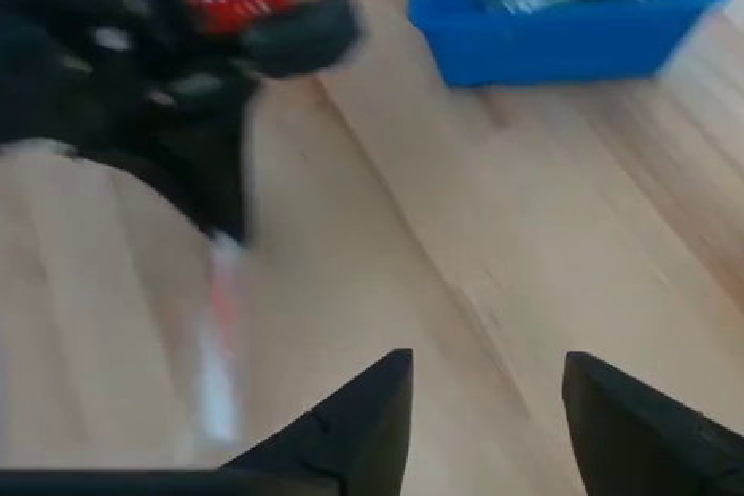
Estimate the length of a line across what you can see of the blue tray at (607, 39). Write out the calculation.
Real size ≈ 13.2 cm
Opposite edges: (426, 38), (682, 38)
Size in the image = 682 - 426 = 256 px
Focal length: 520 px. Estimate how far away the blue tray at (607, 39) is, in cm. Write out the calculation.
Distance from the camera = focal length * real size / size in the image = 520 * 13.2 / 256 = 26.8 cm
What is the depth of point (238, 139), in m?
0.236
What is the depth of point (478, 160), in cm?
28.2
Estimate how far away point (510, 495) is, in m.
0.217
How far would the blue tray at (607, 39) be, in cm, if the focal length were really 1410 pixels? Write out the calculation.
Distance from the camera = focal length * real size / size in the image = 1410 * 13.2 / 256 = 72.7 cm
